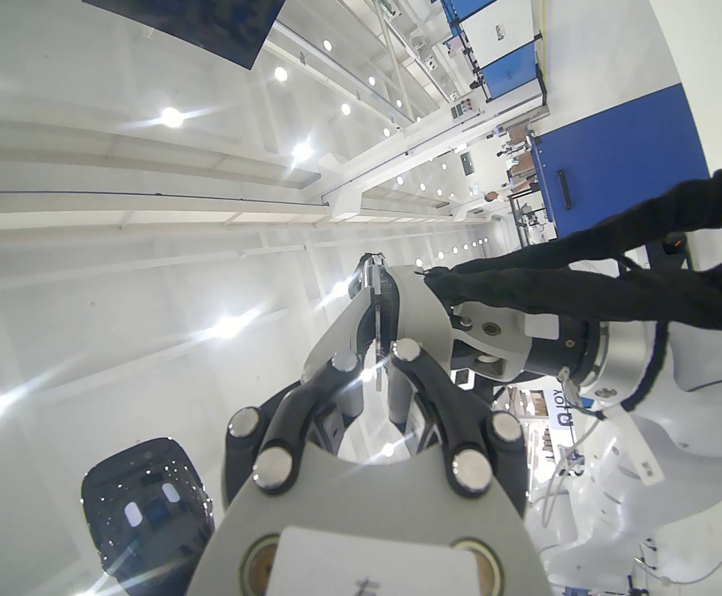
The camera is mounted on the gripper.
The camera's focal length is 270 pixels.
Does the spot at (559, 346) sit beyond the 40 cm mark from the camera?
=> no
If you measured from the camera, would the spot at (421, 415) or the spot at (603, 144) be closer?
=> the spot at (421, 415)
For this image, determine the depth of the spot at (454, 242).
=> roughly 716.7 cm
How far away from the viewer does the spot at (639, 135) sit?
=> roughly 77.4 cm
